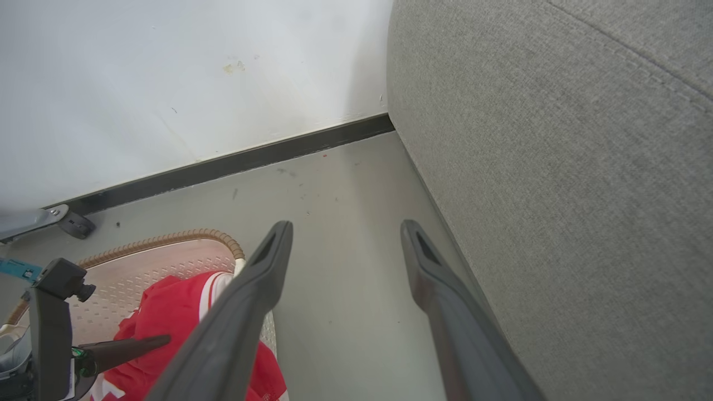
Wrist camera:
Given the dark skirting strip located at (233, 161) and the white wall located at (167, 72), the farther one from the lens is the dark skirting strip.
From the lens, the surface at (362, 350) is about 0.385 m away.
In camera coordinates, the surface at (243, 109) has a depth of 0.504 m.
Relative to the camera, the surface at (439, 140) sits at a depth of 0.294 m.
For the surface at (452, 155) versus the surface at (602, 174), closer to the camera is the surface at (602, 174).
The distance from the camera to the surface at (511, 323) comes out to 0.239 m.
